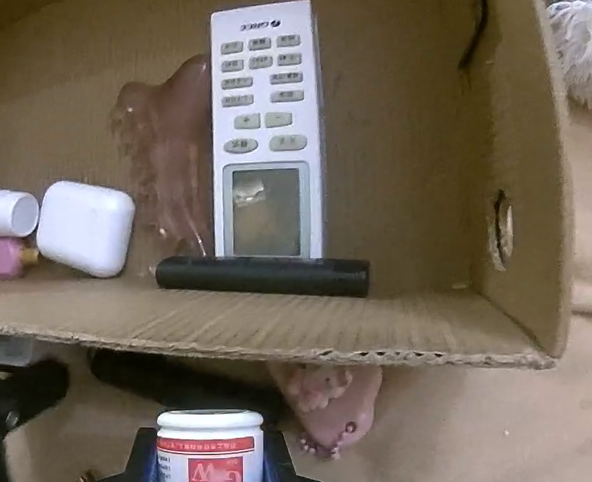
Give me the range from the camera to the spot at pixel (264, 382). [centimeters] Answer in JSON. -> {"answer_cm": 16.8}
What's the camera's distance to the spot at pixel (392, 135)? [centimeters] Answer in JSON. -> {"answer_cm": 17.9}
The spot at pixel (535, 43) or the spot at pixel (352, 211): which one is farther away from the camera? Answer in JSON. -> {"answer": "spot at pixel (352, 211)"}
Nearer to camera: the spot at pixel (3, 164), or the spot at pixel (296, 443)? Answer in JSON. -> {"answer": "spot at pixel (296, 443)"}
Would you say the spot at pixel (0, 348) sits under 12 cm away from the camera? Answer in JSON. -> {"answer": false}
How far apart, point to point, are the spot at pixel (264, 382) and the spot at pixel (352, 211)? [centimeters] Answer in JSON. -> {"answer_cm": 7.7}
